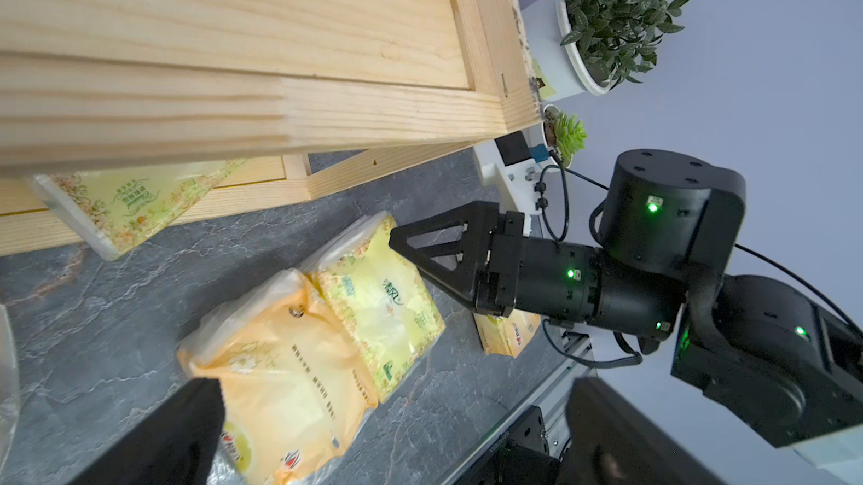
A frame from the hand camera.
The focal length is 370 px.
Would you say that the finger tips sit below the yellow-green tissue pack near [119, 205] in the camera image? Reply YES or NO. YES.
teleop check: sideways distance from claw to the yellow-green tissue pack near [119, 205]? Left: 144 millimetres.
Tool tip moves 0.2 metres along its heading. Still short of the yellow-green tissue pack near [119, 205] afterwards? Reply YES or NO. NO.
